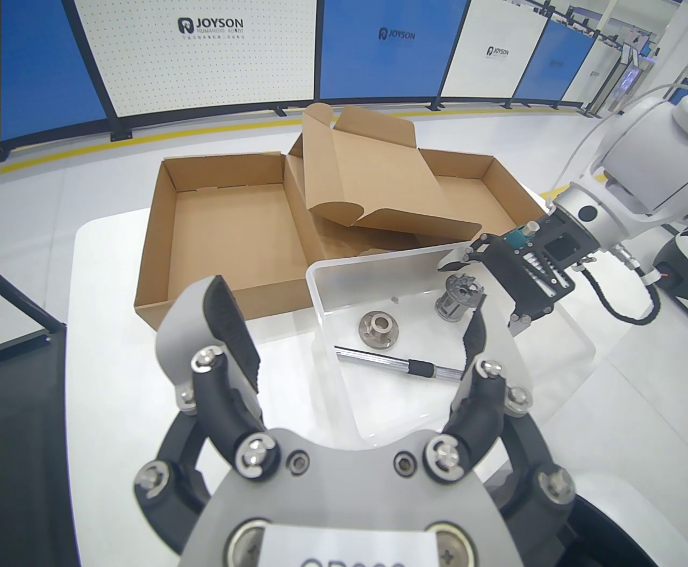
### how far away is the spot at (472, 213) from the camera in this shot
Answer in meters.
Approximately 0.567 m

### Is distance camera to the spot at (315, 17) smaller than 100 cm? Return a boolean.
False

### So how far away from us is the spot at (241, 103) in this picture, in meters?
Approximately 1.790 m

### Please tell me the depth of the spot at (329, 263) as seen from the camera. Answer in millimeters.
Approximately 304 mm

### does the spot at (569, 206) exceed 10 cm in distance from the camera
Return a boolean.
True

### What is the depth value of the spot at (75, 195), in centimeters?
Approximately 128.0 cm

